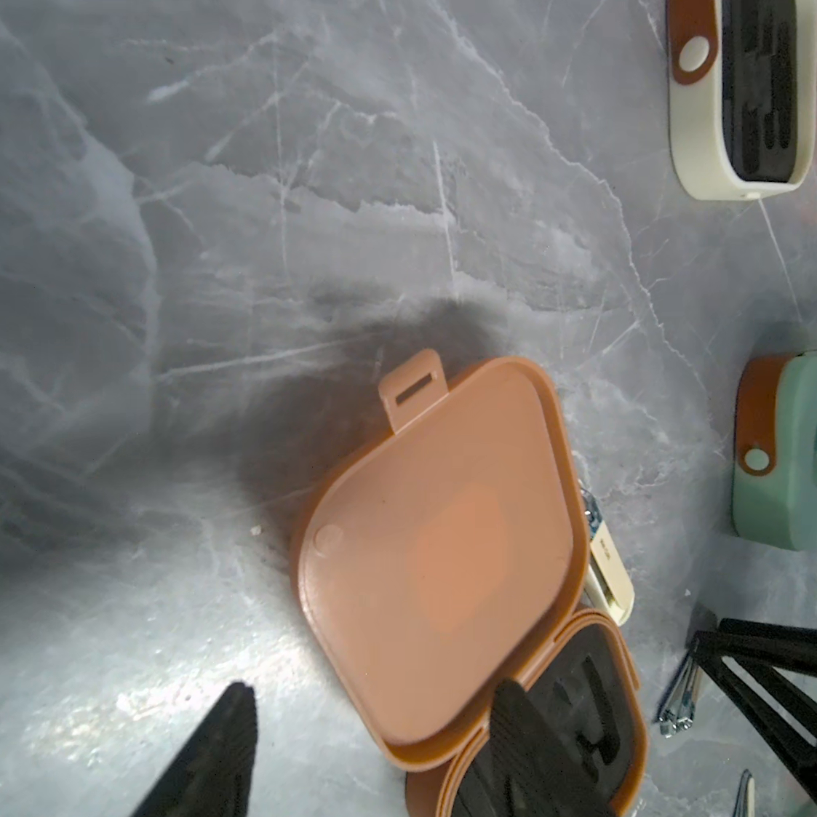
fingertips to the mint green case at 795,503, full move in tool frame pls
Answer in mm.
Move the gripper 234 mm right, 71 mm down and 164 mm forward.
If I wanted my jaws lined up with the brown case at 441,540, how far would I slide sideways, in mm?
It comes to 18 mm right.
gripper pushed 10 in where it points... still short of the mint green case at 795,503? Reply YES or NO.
NO.
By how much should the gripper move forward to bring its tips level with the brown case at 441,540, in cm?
Close to 5.9 cm.
